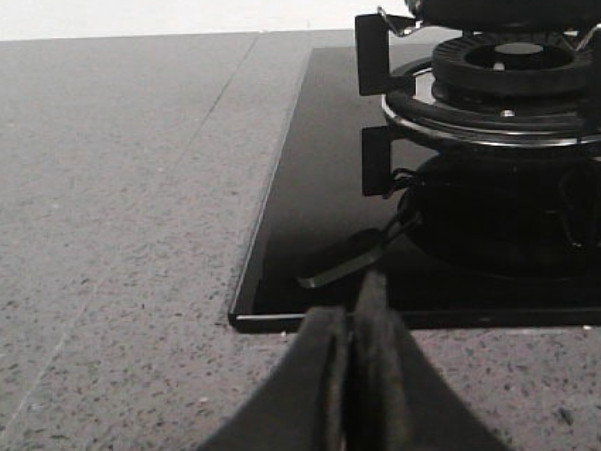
How far off is point 248,122 from whoever took this picture?
[A] 31.6 centimeters
[B] 67.2 centimeters
[C] 46.1 centimeters
[D] 98.0 centimeters
-> [C] 46.1 centimeters
How far off is point 313,424 from whoever took this picture?
[A] 4.2 centimeters
[B] 8.1 centimeters
-> [B] 8.1 centimeters
How far off is point 406,99 from whoever took this picture?
[A] 42.0 centimeters
[B] 83.4 centimeters
-> [A] 42.0 centimeters
How far off is point 399,19 from whoever took this picture?
[A] 84.1 centimeters
[B] 29.1 centimeters
[C] 59.0 centimeters
[D] 41.4 centimeters
-> [D] 41.4 centimeters
How far off is point 163,263 from whoever took this picture?
[A] 30.4 centimeters
[B] 15.2 centimeters
-> [A] 30.4 centimeters
